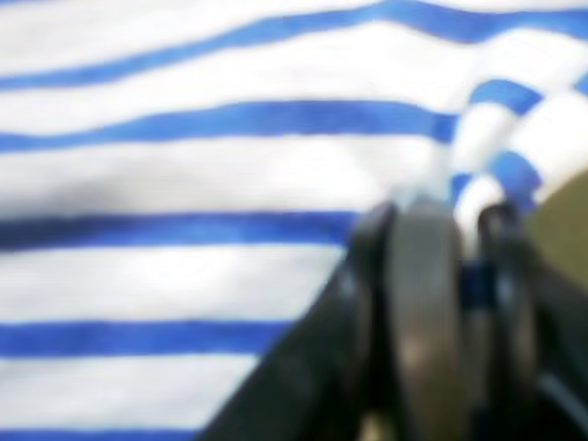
Identify the one closer to the camera: the spot at pixel [567, 385] or the spot at pixel [584, 107]. Tell me briefly. The spot at pixel [567, 385] is nearer the lens.
Identify the one closer to the camera: the spot at pixel [504, 100] or the spot at pixel [140, 13]. Tell me briefly. The spot at pixel [504, 100] is nearer the lens.
Estimate the distance from the camera to the spot at pixel [65, 429]. A rough figure will do. Tell me briefly. Its depth is about 5 inches.
Need depth of the spot at pixel [122, 371] from the camera. A rough figure will do. Tell me briefly. 5 inches or so.
